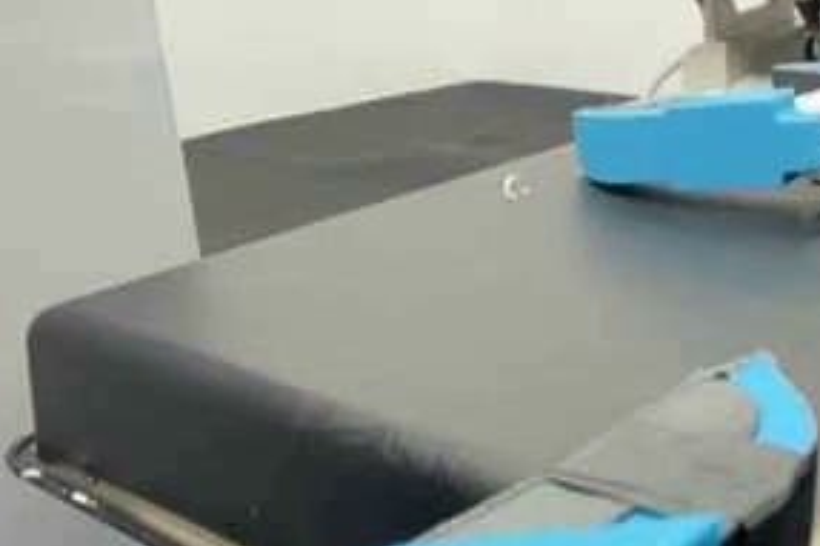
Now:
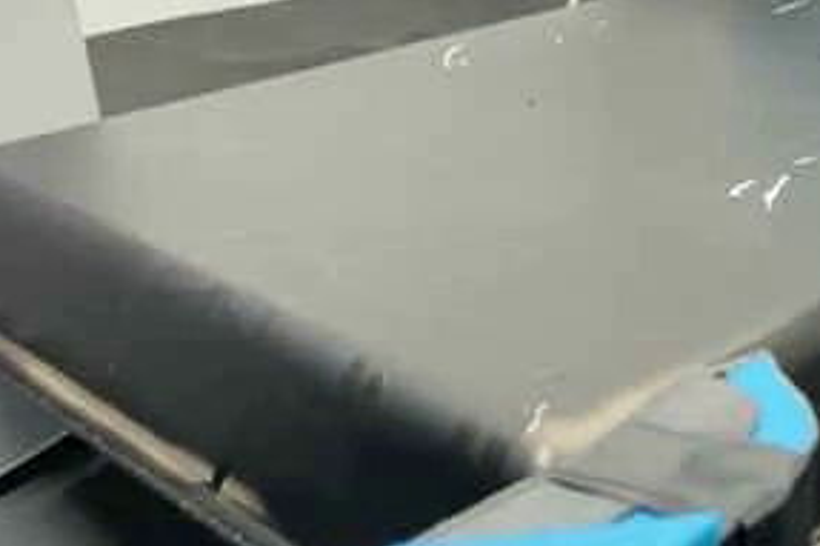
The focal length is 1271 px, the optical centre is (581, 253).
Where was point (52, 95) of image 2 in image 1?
[150, 232]
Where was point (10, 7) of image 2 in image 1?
[113, 153]
